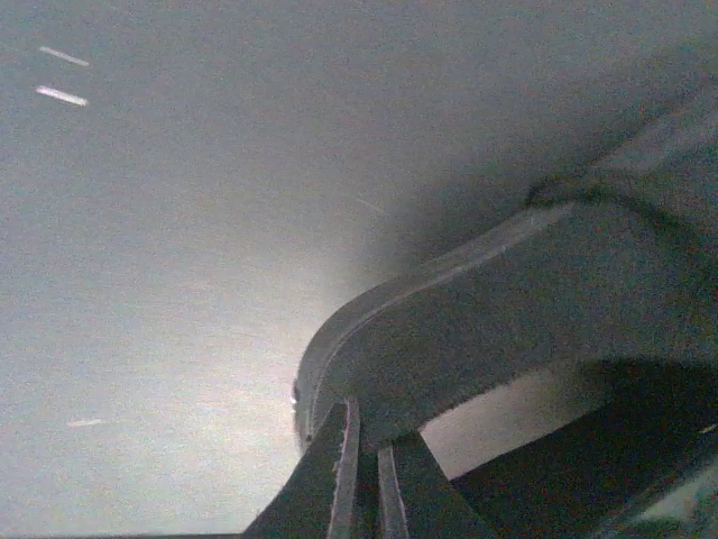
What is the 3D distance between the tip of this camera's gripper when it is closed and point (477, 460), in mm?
100

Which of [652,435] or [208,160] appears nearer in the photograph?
[652,435]

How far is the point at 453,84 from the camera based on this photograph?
0.17 meters

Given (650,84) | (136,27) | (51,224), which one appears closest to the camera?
(650,84)

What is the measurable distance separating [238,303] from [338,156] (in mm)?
80

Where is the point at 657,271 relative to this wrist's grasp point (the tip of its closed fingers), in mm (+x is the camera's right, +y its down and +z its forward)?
(70, -33, 9)

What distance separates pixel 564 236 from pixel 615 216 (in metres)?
0.01

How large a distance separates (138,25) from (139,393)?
17.0 centimetres

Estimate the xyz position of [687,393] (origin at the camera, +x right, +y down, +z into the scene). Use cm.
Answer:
(12.3, 4.5, 16.0)

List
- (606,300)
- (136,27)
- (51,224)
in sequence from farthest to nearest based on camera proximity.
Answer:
(51,224) → (136,27) → (606,300)

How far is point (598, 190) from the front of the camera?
0.12 metres

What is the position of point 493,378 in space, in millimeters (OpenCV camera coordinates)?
(29, 23, 93)

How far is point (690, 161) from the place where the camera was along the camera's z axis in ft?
0.38

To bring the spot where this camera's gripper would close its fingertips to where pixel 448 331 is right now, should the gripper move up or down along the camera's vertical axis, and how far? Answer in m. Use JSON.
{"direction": "up", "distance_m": 0.019}

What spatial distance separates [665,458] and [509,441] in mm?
54

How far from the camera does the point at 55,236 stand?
0.21m

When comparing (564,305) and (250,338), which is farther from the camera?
(250,338)

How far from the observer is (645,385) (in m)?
0.17

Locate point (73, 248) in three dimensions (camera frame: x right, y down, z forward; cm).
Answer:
(-13.6, -1.1, 21.1)

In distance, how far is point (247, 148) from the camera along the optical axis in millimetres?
188

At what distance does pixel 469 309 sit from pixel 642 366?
103 millimetres

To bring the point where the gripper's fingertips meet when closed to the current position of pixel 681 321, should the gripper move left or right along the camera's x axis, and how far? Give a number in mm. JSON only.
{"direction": "right", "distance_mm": 77}

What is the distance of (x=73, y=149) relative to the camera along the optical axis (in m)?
0.20

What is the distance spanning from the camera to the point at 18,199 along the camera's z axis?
8.34 inches

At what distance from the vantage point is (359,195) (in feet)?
0.60

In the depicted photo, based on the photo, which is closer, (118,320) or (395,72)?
(395,72)

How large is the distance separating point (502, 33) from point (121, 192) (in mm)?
176
